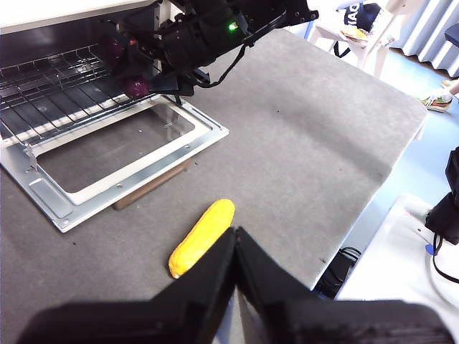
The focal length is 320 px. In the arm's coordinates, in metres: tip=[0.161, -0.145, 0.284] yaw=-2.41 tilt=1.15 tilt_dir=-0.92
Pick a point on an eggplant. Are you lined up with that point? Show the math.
Eggplant: at (137, 86)
Where the gripper would land if it went straight down: below the picture
Gap right in the picture ≈ -0.120 m
Gap up in the picture ≈ 0.384 m
Picture right, in the arm's axes = (cos(yaw), sin(yaw)) = (cos(-2.41), sin(-2.41)) = (-0.744, -0.668)
Picture up, in the arm's axes = (-sin(yaw), cos(yaw)) = (0.668, -0.744)
Move = gap right · picture right + gap up · picture up = -0.120 · (-0.744, -0.668) + 0.384 · (0.668, -0.744) = (0.346, -0.206) m
Target = tip + move = (0.161, -0.145) + (0.346, -0.206) = (0.507, -0.351) m
Distance to move = √(0.346² + (-0.206)²) = 0.403 m
Lined up (within 0.02 m)? 0.403 ≥ 0.02, so no
